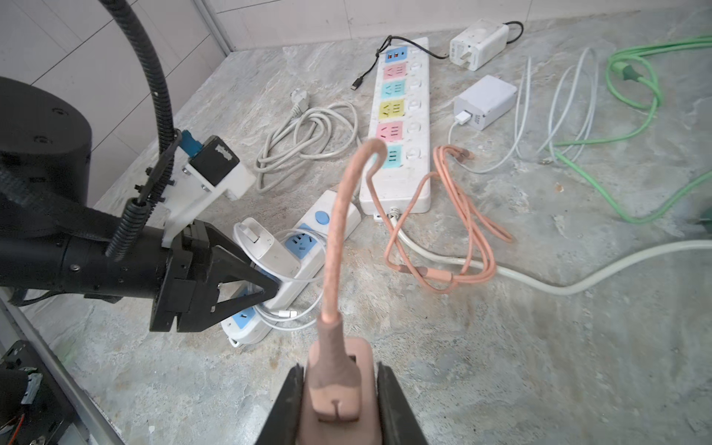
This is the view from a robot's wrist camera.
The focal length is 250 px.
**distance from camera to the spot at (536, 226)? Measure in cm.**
24.8 cm

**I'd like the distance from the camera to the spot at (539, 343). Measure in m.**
0.205 m

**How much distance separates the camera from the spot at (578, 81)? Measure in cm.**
31.3 cm

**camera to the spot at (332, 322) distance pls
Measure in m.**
0.064 m

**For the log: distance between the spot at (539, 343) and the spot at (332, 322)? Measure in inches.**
8.9 in

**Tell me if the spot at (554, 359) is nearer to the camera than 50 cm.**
yes

